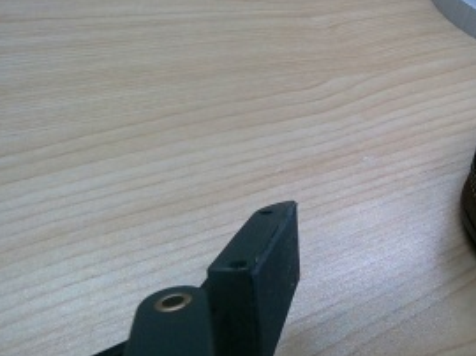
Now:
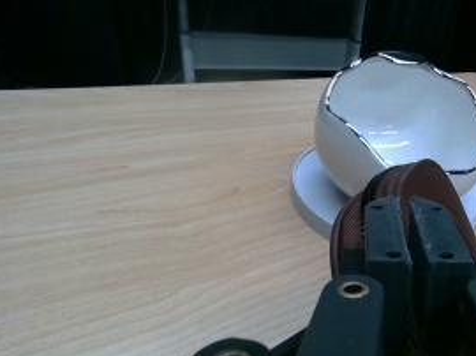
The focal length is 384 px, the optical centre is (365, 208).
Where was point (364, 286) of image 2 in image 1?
on the gripper
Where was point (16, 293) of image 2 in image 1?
[153, 68]
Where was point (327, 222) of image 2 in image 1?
out of view
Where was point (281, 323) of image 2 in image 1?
[455, 122]
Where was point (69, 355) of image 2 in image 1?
[227, 130]
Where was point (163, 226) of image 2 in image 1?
[292, 17]
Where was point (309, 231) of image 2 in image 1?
[462, 34]
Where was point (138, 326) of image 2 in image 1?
[293, 110]
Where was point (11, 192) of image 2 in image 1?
out of view
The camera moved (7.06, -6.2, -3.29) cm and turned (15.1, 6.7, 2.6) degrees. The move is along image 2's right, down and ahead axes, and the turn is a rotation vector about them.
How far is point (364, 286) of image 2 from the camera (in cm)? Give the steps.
Same point in image 1: it moves with the camera, so can't triangulate
Estimated depth ≈ 7.3 cm
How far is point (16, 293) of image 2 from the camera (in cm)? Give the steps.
Same point in image 1: (153, 68)
Lens distortion: small
Without the rotation = (153, 68) rotated by (-15.1, -6.7, -2.6) degrees = (100, 180)
Disparity in y = 180 − 293 = -113 px
Pixels from centre = 180 − 208 = -28 px
Depth = (focal length × move down − pixels from centre × move ahead) ÷ disparity = (384 × (-6.2) − (-28) × (-3.29)) ÷ (-113) = (-2380.8 − 92.12) ÷ (-113) = -2472.92 ÷ (-113) = 21.9 cm
